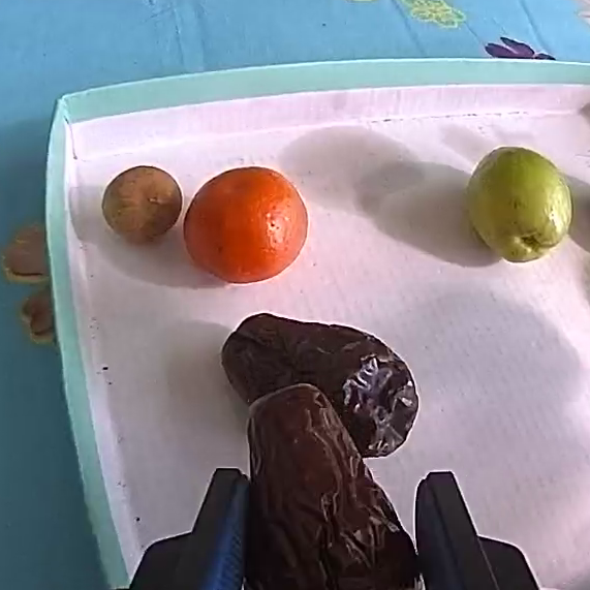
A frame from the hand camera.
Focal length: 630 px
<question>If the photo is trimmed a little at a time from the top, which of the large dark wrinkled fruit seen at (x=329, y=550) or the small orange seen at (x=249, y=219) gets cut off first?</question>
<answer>The small orange</answer>
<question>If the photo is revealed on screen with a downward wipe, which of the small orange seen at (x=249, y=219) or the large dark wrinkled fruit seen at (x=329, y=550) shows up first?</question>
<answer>The small orange</answer>
